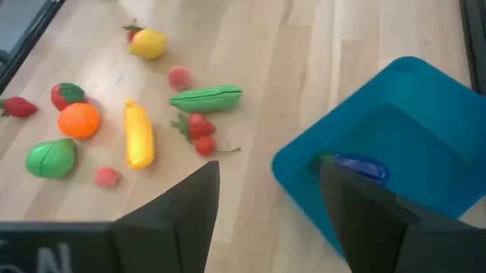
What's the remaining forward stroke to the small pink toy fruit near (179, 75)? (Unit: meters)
0.26 meters

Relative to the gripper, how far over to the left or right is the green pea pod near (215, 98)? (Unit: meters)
0.05 meters to the left

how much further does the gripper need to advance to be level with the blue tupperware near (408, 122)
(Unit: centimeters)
18 centimeters

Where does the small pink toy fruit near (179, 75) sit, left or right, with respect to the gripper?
Left

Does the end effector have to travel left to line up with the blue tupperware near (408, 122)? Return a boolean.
False

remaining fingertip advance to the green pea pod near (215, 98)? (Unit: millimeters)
219 millimeters

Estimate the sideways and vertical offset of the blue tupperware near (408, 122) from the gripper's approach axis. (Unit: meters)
0.18 meters to the right; 0.03 meters down

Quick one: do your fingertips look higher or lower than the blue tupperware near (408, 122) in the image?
Lower

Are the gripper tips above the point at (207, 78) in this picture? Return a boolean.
False

